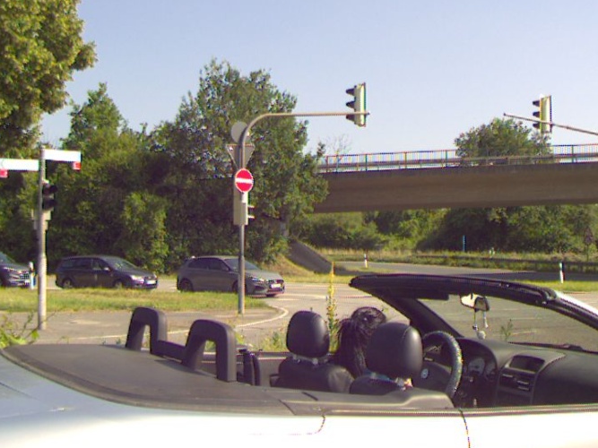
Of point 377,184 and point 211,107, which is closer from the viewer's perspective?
point 211,107

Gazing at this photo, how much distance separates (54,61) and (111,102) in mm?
34715

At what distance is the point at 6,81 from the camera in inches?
815

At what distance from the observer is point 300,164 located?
4993 cm

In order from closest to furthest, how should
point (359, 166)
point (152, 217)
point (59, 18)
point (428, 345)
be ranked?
1. point (428, 345)
2. point (59, 18)
3. point (152, 217)
4. point (359, 166)

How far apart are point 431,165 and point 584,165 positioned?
9.38 m

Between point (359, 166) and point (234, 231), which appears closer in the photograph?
point (234, 231)

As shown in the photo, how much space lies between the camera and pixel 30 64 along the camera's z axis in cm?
1999

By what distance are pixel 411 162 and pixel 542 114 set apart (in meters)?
25.0

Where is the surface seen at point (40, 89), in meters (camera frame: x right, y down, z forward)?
(-6.30, -3.16, 21.19)

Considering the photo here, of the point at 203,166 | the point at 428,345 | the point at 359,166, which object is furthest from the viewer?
the point at 359,166

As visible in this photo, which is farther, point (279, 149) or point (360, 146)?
point (360, 146)

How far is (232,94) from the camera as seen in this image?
50175mm

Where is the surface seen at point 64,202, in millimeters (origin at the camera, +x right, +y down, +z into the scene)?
(-13342, -1131, 49289)

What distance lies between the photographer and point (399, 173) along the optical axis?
57121 millimetres

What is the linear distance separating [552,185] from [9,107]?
4158 centimetres

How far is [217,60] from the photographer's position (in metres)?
49.4

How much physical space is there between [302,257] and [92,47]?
1463 inches

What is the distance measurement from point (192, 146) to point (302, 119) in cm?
660

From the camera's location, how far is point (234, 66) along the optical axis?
1930 inches

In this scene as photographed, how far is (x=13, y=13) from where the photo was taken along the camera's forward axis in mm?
20419

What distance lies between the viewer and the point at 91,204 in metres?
49.5

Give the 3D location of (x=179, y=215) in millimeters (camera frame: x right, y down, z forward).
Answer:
(-6772, -450, 49536)
